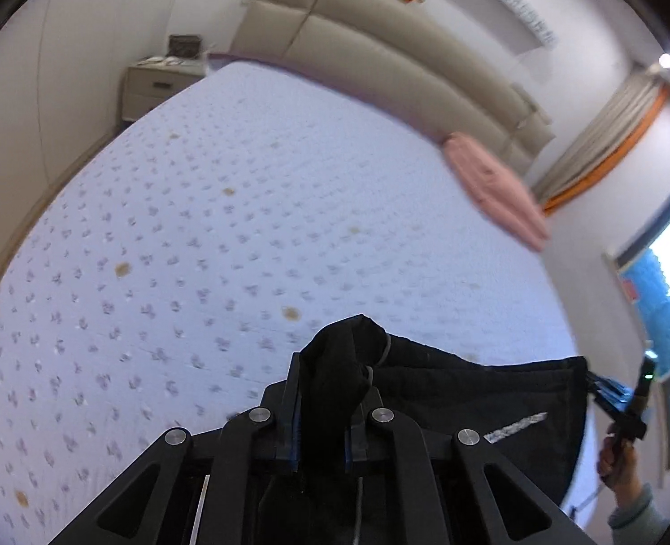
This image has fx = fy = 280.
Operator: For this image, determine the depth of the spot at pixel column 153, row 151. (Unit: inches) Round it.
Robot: Roughly 16 in.
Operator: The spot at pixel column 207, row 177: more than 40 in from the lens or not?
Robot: No.
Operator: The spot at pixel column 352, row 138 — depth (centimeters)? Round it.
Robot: Roughly 79 cm.
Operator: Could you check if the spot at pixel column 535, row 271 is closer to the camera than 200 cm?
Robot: Yes.
